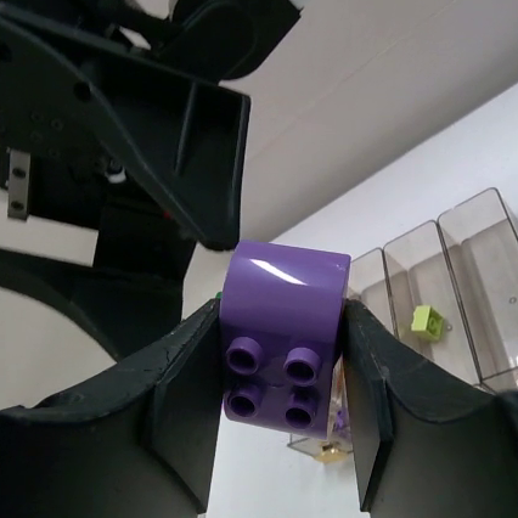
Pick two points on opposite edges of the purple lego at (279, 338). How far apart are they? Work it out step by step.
True size ≈ 3.0 cm
Edge pixels: (222, 331), (335, 346)
Apparent size = sqrt((335 - 222)^2 + (346 - 331)^2) = 114 px
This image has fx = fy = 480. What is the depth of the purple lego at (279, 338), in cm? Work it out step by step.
Distance = focal length * true size / apparent size = 480 * 3.0 / 114 = 12.6 cm
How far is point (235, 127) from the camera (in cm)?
19.7
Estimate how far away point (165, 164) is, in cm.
17.0
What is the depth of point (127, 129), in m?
0.171
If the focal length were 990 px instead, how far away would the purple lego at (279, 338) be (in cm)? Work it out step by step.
Distance = focal length * true size / apparent size = 990 * 3.0 / 114 = 26.1 cm
